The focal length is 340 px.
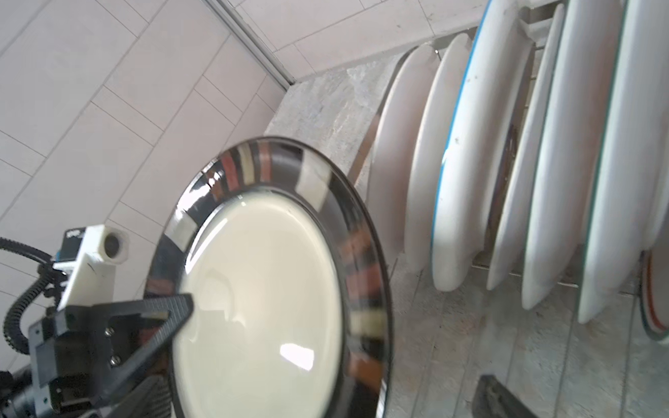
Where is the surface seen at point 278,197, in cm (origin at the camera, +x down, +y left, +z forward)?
(-0.7, 3.8, 22.5)

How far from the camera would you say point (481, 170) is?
179 mm

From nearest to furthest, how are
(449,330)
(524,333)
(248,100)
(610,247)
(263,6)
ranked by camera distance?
(610,247) < (524,333) < (449,330) < (263,6) < (248,100)

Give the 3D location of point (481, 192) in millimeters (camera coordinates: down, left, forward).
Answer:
(-8, -77, 186)

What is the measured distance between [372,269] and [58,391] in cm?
22.7

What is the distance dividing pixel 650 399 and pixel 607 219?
169 mm

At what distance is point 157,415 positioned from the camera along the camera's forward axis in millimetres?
85

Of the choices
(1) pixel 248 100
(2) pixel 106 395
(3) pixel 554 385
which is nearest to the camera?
(2) pixel 106 395

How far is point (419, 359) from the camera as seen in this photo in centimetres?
32.5

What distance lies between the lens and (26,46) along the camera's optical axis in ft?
1.75

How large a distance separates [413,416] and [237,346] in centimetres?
17.5

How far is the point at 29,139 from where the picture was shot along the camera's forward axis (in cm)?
54.6

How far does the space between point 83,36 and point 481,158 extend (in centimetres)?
72.3

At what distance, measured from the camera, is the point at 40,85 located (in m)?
0.55

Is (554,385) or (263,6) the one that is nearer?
(554,385)

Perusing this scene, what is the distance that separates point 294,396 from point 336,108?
1.745ft

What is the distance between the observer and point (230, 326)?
0.771 ft

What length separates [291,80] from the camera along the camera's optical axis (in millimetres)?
866

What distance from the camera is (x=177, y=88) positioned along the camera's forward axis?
0.70 meters

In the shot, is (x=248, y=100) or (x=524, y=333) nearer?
(x=524, y=333)

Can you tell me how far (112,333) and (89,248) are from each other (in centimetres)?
7.5

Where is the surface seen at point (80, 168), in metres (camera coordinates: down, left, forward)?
(-0.070, 0.470, 0.598)

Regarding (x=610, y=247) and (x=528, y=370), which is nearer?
(x=610, y=247)
